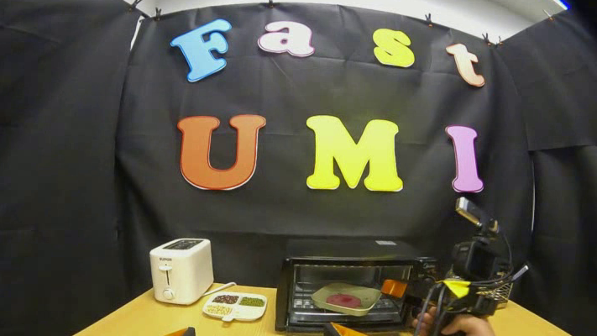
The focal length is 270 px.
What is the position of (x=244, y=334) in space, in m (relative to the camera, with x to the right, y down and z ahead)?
(-0.100, 0.375, 0.432)

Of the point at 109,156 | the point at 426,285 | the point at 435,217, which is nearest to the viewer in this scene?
the point at 426,285

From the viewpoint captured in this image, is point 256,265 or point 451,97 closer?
point 256,265

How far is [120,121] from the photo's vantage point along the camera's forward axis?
77.7 cm

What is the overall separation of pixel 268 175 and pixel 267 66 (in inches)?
18.31

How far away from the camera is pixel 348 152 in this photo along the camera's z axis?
0.902 m

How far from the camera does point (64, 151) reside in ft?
1.842

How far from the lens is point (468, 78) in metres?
0.938

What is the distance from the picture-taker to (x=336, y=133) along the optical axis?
0.911 metres

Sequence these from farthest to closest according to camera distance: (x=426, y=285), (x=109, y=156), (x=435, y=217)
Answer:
(x=435, y=217) → (x=109, y=156) → (x=426, y=285)

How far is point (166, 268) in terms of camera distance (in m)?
0.534

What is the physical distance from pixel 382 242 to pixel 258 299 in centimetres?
37.0

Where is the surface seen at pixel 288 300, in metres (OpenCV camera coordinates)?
(-0.014, 0.289, 0.462)

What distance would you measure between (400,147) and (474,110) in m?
0.416

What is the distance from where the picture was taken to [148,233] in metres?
0.814

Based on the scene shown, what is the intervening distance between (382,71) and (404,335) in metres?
0.975

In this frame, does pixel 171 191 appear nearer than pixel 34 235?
No

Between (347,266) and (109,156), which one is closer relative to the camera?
(347,266)

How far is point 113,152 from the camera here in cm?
75.1

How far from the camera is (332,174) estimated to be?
885 millimetres

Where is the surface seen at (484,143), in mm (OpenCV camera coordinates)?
(742, -153, 888)

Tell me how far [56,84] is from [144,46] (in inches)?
17.29

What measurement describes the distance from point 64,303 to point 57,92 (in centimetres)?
73.4
